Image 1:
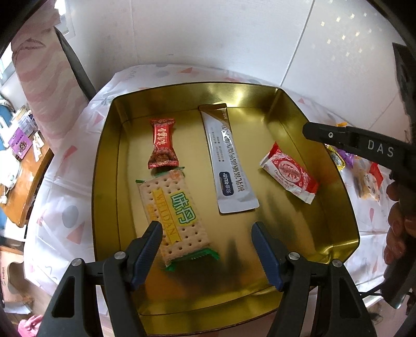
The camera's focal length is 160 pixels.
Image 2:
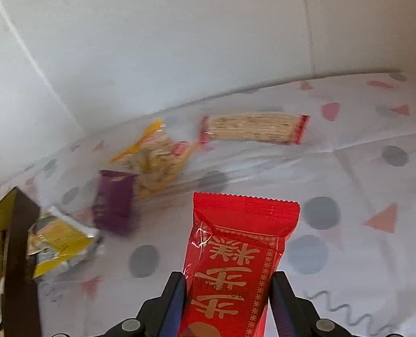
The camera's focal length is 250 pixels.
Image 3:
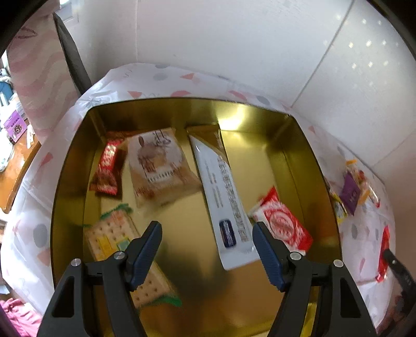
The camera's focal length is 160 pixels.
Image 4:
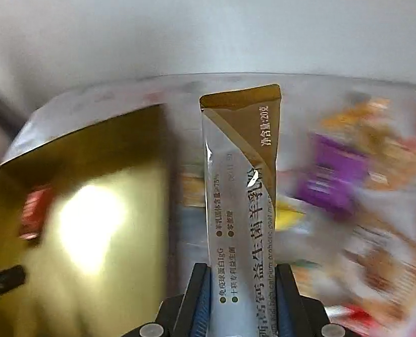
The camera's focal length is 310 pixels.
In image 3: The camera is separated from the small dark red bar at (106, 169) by 6in.
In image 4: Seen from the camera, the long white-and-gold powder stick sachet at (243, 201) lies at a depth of 5in.
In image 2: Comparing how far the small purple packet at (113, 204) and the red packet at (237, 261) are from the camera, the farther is the small purple packet.
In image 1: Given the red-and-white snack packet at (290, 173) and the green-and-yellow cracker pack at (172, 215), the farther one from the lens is the red-and-white snack packet.
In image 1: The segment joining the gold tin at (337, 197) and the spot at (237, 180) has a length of 6in.
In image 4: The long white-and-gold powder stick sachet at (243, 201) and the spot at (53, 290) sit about 10in from each other.
